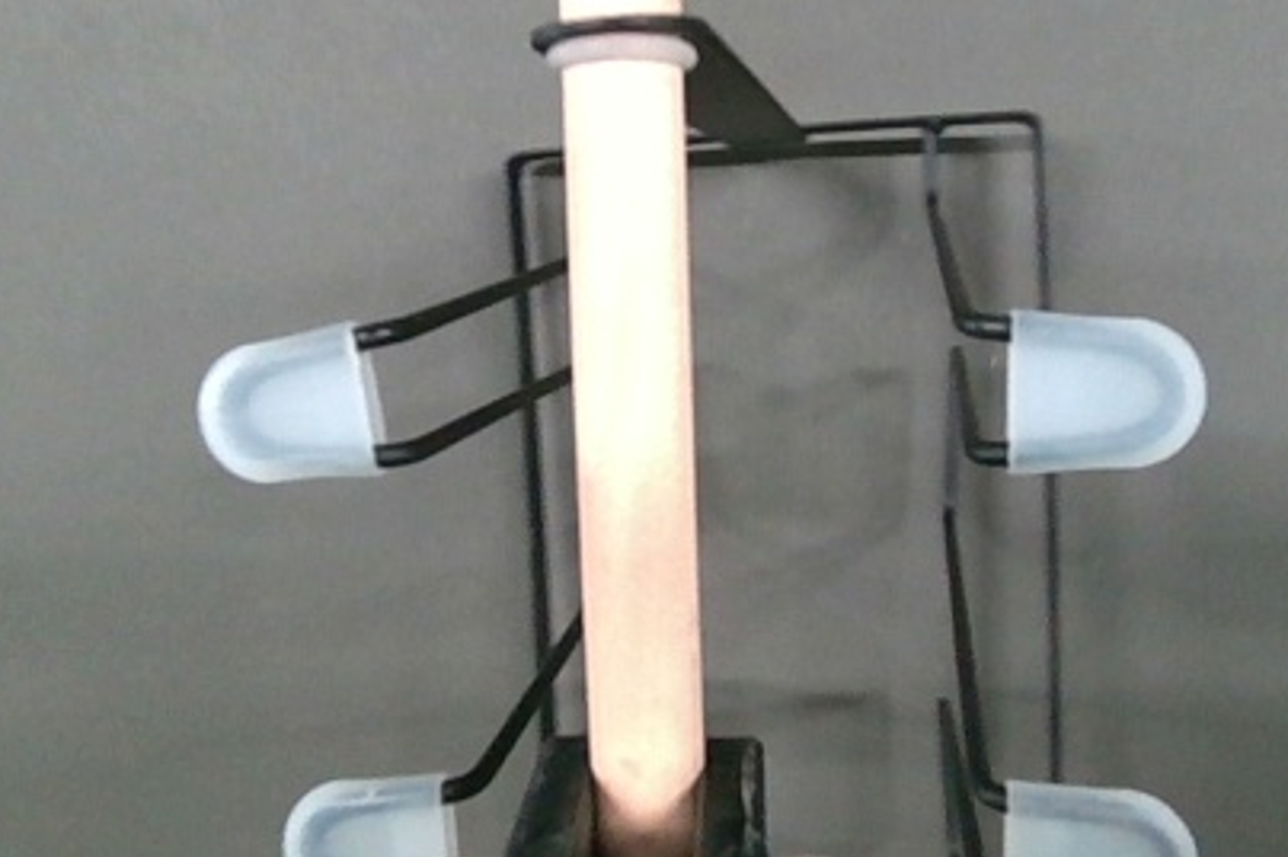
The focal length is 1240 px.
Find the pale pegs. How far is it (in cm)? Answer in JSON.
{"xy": [1097, 391], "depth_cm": 15.3}
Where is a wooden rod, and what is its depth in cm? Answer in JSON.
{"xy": [631, 481], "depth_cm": 13.9}
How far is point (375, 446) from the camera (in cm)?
16.2
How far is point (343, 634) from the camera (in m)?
0.343
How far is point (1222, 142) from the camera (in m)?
0.315
